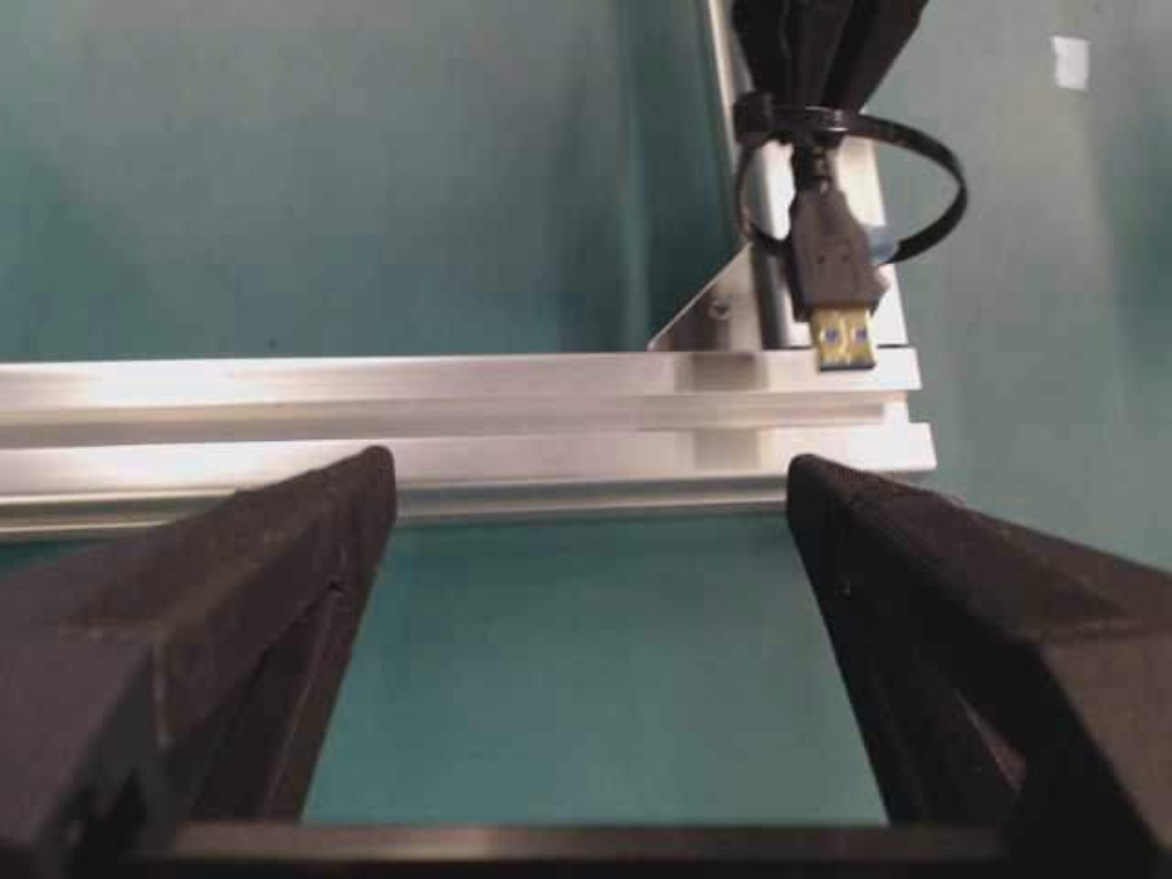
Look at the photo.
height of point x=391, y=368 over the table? 0.031 m
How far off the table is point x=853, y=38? 0.086 m
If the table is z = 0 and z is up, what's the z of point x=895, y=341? 0.030 m
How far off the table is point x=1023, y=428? 0.000 m
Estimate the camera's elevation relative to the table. 0.259 m
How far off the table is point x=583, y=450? 0.030 m
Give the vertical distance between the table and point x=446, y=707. 0.000 m
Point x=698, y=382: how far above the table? 0.031 m
